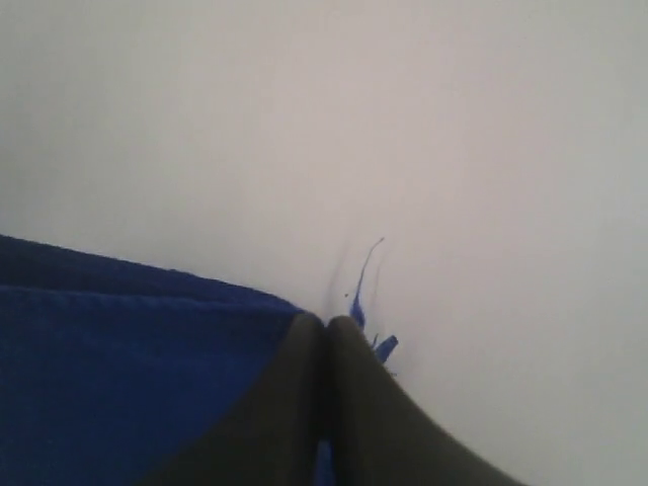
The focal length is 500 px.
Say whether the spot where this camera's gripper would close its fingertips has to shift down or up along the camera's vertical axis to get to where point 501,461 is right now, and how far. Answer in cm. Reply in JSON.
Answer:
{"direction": "down", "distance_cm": 4.8}

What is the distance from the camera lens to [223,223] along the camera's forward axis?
19.1 cm

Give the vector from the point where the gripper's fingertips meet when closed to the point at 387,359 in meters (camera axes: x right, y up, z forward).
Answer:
(0.023, -0.017, 0.056)

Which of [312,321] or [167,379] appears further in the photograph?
[167,379]

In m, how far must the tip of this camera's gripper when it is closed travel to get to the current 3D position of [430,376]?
0.070

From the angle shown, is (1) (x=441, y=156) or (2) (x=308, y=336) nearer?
(2) (x=308, y=336)

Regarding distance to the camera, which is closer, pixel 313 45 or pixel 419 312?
pixel 419 312

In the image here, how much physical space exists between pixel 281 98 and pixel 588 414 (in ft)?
0.532

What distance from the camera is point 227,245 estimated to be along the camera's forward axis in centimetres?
18.8

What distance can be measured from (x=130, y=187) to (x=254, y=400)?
13.8cm

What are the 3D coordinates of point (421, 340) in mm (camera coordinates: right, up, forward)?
(35, -43, 178)

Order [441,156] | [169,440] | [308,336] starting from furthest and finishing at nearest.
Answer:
1. [441,156]
2. [169,440]
3. [308,336]

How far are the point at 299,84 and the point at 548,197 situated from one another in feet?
0.357

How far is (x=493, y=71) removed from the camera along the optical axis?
0.687 ft

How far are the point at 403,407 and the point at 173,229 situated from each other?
0.134 metres

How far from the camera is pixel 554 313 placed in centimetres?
18.1

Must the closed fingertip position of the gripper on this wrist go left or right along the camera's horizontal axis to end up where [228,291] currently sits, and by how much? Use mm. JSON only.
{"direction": "left", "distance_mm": 34}

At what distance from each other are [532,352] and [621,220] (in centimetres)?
6.3

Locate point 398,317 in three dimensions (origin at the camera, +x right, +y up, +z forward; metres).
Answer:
(0.027, -0.035, 0.181)

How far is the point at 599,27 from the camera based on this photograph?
21.5cm

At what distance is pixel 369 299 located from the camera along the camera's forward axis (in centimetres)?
18.3

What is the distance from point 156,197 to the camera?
19.4cm

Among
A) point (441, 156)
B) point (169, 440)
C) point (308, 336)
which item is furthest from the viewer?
point (441, 156)

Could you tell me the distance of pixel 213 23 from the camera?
217mm

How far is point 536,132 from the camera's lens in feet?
0.661

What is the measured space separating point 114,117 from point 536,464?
0.201 m

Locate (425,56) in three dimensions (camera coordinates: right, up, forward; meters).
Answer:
(0.043, 0.070, 0.212)
